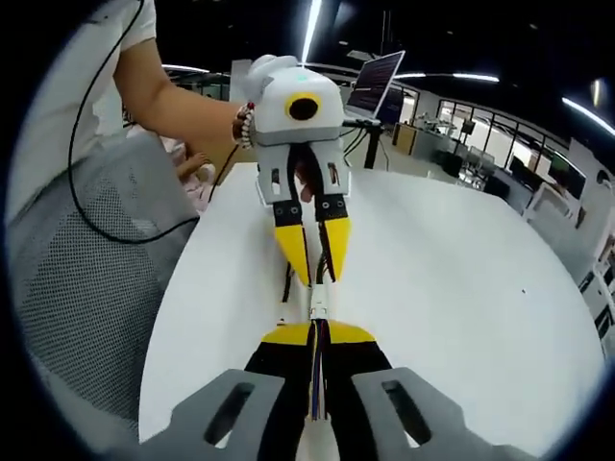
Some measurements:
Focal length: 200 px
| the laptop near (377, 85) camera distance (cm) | 47.5 |
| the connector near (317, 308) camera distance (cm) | 13.9 |
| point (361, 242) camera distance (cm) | 30.0 |
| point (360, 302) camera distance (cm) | 21.5 |
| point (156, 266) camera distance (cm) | 20.6 |
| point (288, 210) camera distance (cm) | 16.1 |
